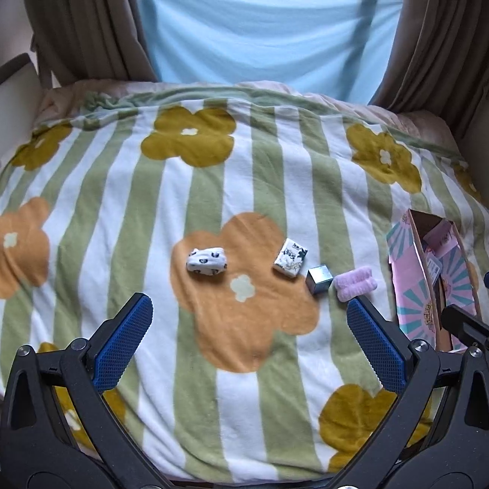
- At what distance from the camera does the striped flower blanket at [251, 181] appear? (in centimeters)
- 51.1 centimeters
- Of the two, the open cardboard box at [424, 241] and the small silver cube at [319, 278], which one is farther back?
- the open cardboard box
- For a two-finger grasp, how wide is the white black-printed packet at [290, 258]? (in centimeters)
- 5.1 centimeters
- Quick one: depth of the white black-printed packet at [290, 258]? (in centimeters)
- 42.5 centimeters
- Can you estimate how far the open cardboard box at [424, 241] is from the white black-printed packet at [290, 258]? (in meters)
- 0.369 meters
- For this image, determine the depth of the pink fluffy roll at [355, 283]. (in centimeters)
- 38.4 centimeters
